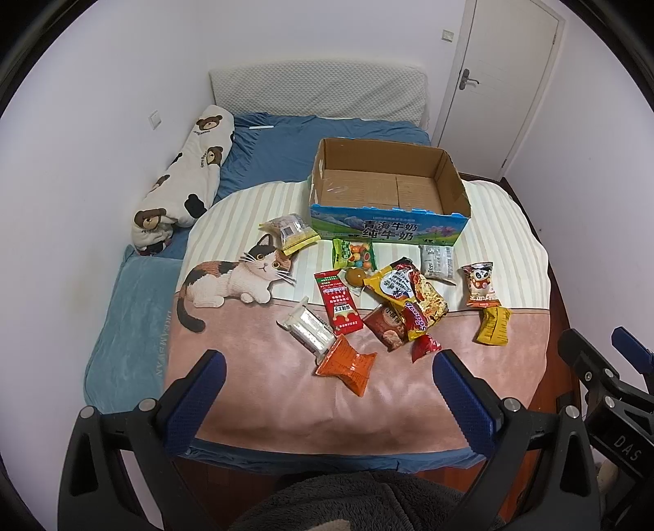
If you measured from the camera, how much farther would the bear-print pillow at (x=184, y=180) be than the surface at (x=410, y=420)? A rough figure will do.
Answer: about 0.62 metres
In terms of distance to the camera, which is greater: the surface at (x=433, y=86) or the surface at (x=357, y=382)?
Answer: the surface at (x=433, y=86)
Estimate how far from the lens the surface at (x=147, y=201) is. A rough figure will do.
Answer: about 0.84 metres
Estimate the distance that separates the surface at (x=410, y=420) and the surface at (x=366, y=132). A rough figure will do.
Answer: about 1.62 metres
How far away from the viewer does the surface at (x=366, y=132) sit? A rough figure will do.
Answer: about 1.44 metres
What depth does the camera see the surface at (x=336, y=141) at? A rough figure will do.
Answer: about 0.59 metres
Using depth, how far is the surface at (x=147, y=201) from the surface at (x=357, y=382)? A rough figure will do.
Answer: about 1.08 metres
